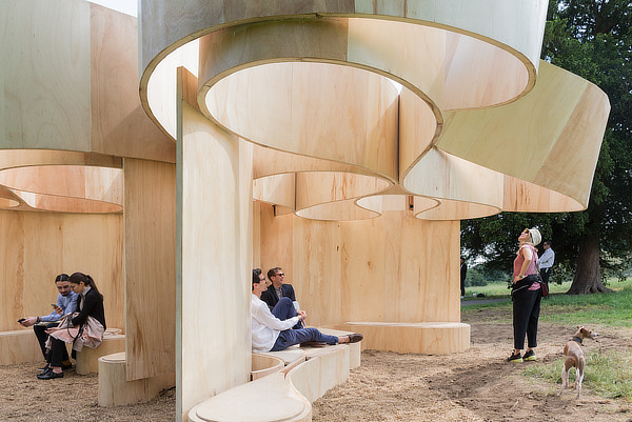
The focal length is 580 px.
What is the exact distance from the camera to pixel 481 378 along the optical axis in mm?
6598

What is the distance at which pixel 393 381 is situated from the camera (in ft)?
22.0

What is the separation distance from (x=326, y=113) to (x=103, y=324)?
13.1ft

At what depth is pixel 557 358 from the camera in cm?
755

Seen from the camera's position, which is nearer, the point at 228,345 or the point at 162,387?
the point at 228,345

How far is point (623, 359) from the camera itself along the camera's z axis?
22.7 feet

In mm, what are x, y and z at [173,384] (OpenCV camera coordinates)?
(-1512, 1841, 6180)

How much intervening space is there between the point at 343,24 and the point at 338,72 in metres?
1.99

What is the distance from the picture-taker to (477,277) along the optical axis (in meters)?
34.7

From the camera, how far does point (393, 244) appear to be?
9945mm

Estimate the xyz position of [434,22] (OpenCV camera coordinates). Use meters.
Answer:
(0.59, -0.94, 2.89)

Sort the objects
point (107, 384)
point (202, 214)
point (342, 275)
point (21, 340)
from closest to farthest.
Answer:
1. point (202, 214)
2. point (107, 384)
3. point (21, 340)
4. point (342, 275)

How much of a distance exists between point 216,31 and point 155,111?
4.88 ft

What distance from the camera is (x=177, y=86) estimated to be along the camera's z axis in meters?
4.12

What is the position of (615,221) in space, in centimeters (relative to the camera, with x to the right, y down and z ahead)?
(896, 32, 1745)

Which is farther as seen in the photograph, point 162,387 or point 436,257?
point 436,257

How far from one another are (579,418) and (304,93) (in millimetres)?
3555

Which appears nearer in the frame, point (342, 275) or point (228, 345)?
point (228, 345)

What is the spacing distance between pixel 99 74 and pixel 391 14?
10.8 ft

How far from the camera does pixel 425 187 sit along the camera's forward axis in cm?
691

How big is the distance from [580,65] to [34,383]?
14876 millimetres

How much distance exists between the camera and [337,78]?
5.19m

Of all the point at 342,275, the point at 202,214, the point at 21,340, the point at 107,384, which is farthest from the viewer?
the point at 342,275
